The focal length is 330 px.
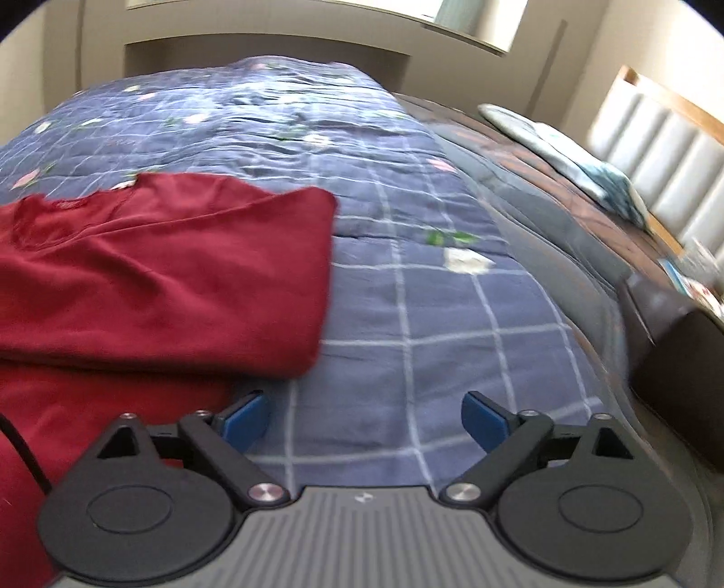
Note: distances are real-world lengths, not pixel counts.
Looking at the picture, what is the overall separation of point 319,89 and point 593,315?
2.274 feet

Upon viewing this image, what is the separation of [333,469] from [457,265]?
0.635ft

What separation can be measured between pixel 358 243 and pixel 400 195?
0.106m

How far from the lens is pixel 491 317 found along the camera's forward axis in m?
0.236

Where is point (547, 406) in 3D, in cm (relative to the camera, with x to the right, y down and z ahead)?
(11.9, 6.0, 19.3)

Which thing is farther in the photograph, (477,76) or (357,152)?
(477,76)

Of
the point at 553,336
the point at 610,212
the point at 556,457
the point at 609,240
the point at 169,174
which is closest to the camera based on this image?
the point at 556,457

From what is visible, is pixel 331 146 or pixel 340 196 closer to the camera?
pixel 340 196

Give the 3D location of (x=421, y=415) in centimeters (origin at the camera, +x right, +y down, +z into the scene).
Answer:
(3.0, 5.5, 17.6)

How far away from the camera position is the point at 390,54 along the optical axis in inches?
50.02

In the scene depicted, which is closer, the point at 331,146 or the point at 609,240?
the point at 331,146

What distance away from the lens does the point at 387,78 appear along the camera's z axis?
4.555ft

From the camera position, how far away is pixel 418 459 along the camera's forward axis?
15.8cm

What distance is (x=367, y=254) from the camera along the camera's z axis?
0.844ft

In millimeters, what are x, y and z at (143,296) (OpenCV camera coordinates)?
(-129, -10, 163)

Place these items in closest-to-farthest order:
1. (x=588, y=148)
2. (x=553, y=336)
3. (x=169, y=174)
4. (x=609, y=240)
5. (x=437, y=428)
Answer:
(x=437, y=428)
(x=553, y=336)
(x=169, y=174)
(x=609, y=240)
(x=588, y=148)

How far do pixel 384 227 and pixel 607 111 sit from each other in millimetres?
1485

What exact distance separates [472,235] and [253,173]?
0.230m

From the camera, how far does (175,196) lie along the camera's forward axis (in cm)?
24.2

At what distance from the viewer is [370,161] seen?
0.383 metres

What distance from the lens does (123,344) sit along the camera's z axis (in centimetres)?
14.1

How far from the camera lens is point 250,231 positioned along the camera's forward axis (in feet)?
0.678

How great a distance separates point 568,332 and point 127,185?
445mm
